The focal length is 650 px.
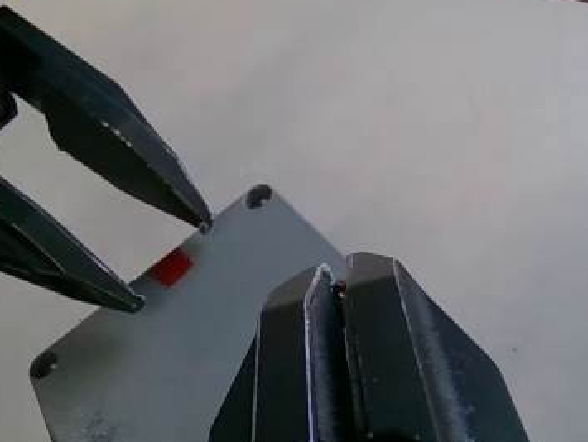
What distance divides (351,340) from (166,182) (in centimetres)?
10.1

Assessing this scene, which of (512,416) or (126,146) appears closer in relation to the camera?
(512,416)

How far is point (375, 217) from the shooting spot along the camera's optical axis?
0.726 feet

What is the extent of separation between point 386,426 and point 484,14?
0.260m

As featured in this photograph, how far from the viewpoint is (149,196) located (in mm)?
171

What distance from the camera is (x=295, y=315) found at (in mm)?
78

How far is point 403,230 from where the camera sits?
0.700 feet

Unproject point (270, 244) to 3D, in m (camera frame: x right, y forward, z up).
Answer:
(-0.006, 0.156, -0.006)

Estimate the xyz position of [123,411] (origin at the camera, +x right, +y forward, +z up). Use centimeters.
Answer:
(-3.8, 14.2, -4.3)

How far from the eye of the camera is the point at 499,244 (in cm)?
20.1

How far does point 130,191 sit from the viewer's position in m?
0.175

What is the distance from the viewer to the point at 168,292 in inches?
6.20

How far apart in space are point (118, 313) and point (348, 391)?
3.96 inches

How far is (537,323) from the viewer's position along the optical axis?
0.178 m

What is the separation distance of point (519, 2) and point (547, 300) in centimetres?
15.3

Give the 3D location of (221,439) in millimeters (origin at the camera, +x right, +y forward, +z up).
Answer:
(-8, 69, -24)

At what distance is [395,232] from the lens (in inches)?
8.40

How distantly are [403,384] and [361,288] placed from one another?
18 mm

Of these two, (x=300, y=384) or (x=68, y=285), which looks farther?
(x=68, y=285)

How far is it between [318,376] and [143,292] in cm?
9.8
